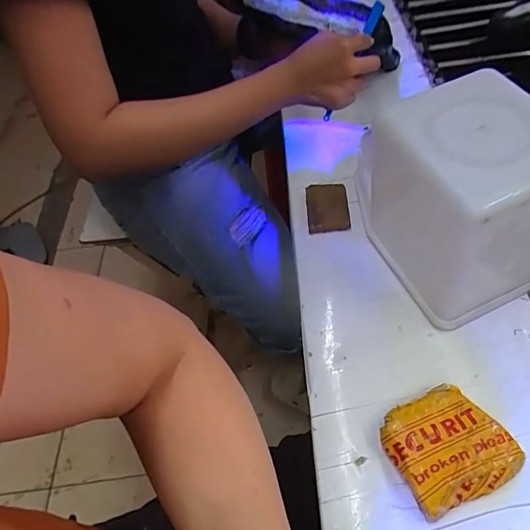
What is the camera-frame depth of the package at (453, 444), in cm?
37.3
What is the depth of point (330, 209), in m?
0.537
